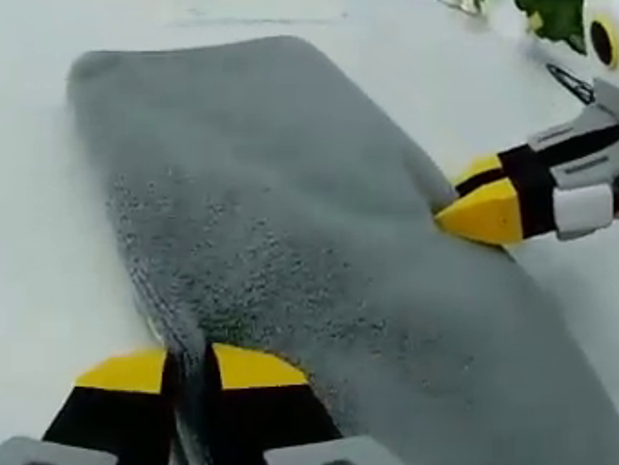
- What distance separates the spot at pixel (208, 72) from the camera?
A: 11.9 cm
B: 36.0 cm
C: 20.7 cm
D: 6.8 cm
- C
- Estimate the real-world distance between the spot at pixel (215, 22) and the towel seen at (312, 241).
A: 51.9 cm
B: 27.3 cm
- B
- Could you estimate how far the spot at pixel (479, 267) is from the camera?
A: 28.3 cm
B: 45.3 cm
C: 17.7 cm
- C
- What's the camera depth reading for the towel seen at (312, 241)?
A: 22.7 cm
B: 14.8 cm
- B
